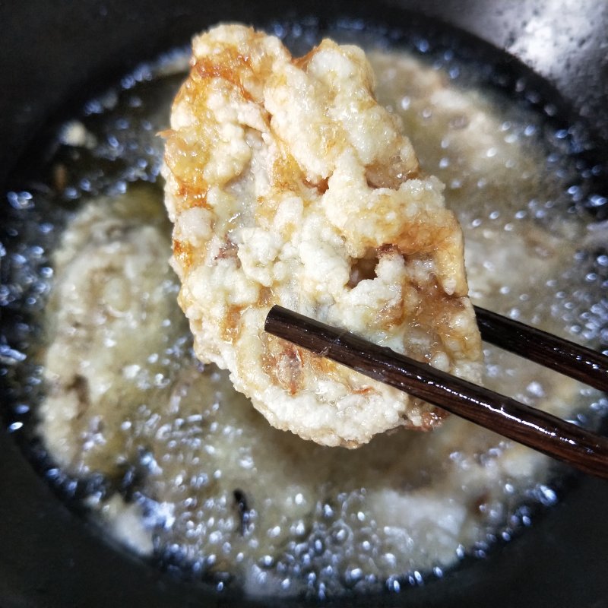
Operator: What distance is the fried batter crumb at (309, 232) from the camera at?
Robot: about 199 millimetres
Operator: depth from camera for the spot at (603, 404)
Robot: about 258 millimetres
Operator: What distance separates the spot at (106, 378) from the camera?
Robot: about 260 millimetres
